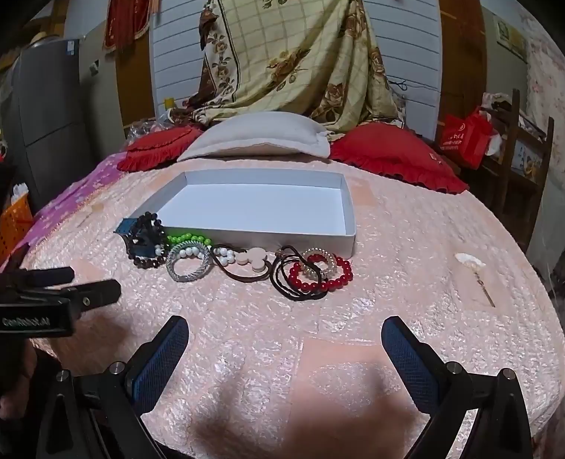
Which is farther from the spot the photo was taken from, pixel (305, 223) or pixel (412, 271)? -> Pixel (305, 223)
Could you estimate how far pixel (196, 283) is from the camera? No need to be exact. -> About 24 cm
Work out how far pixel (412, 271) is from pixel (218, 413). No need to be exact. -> About 26 cm
